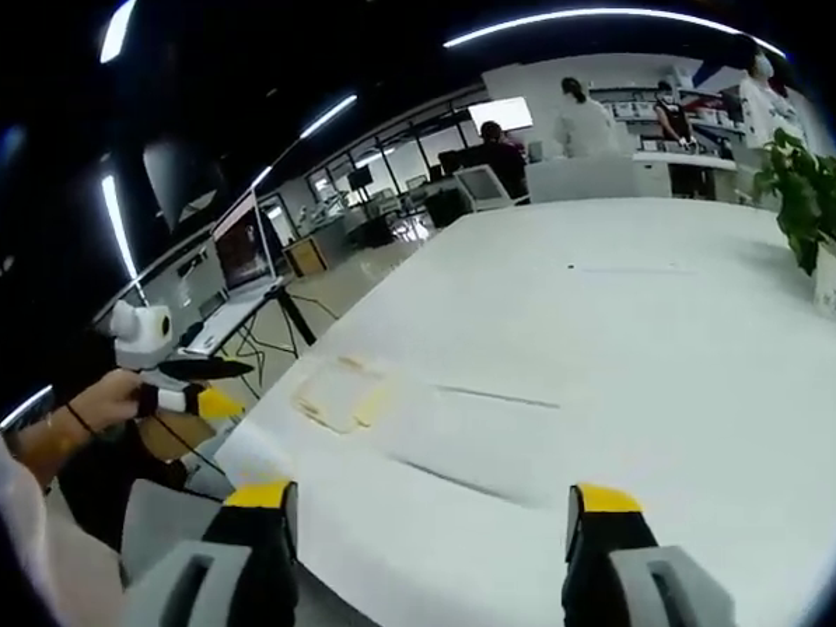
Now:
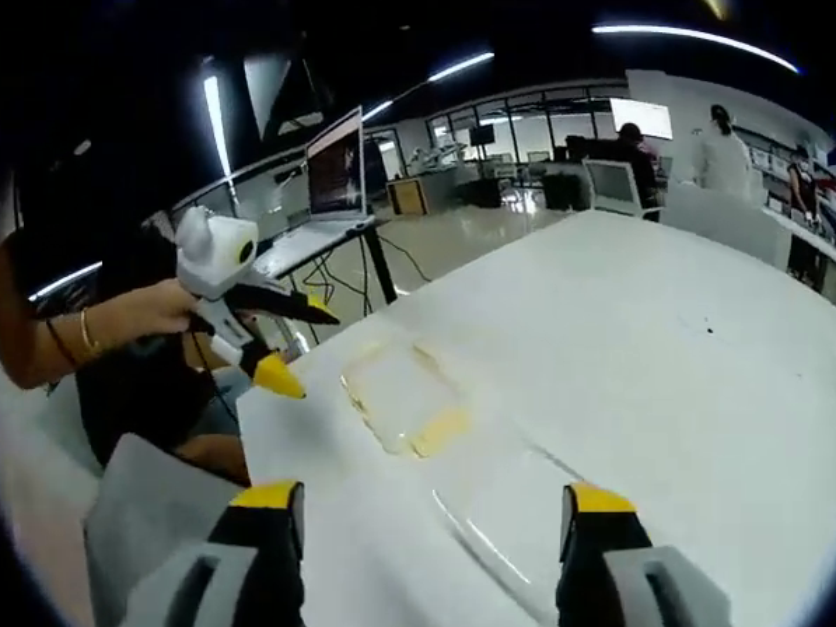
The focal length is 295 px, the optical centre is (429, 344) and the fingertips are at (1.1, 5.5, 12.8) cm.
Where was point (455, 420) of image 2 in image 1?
[387, 395]
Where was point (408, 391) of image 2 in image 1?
[344, 390]
